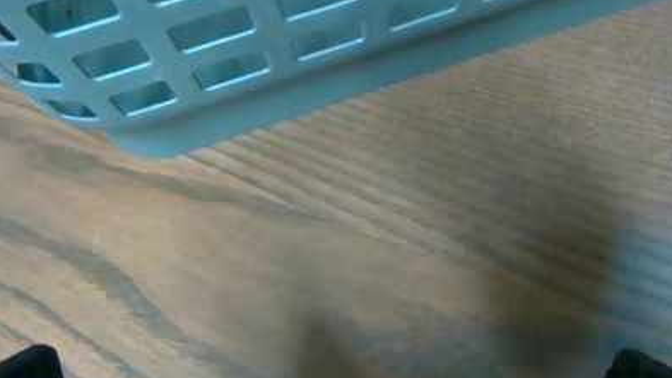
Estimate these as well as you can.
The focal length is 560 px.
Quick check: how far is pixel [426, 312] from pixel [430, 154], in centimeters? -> 6.5
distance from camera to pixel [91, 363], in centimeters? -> 20.5
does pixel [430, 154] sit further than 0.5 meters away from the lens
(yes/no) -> no
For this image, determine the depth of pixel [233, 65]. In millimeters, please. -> 199
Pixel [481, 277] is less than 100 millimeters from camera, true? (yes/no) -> no
